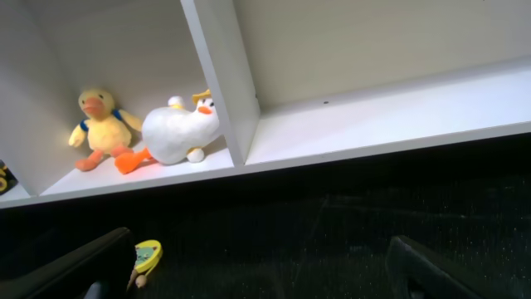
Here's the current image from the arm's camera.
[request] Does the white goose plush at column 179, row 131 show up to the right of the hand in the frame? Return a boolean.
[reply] False
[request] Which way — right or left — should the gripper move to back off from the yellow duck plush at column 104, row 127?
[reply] Right
